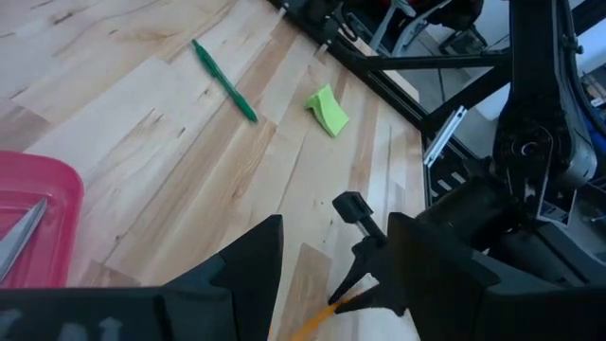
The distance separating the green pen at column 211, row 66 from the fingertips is 0.373 m.
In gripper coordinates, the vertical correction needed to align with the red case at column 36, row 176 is 0.023 m down.
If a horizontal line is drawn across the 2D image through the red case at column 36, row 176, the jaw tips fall below it.
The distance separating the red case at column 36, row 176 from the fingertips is 0.238 m.
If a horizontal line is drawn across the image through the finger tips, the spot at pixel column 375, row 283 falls below it.
